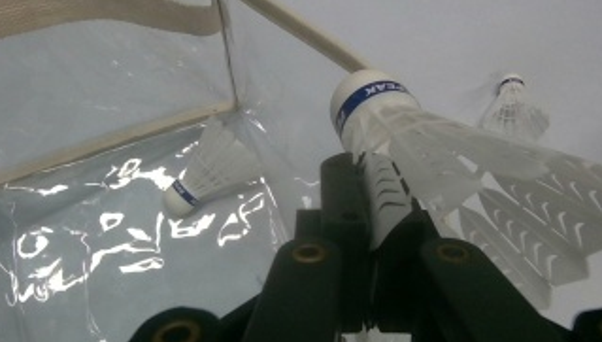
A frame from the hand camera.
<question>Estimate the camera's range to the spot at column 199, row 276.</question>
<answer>Estimated at 33.1 centimeters.</answer>
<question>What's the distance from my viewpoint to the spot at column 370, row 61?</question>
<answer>Depth: 42.2 centimeters.</answer>
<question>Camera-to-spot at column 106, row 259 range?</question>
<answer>Approximately 31.9 centimeters.</answer>
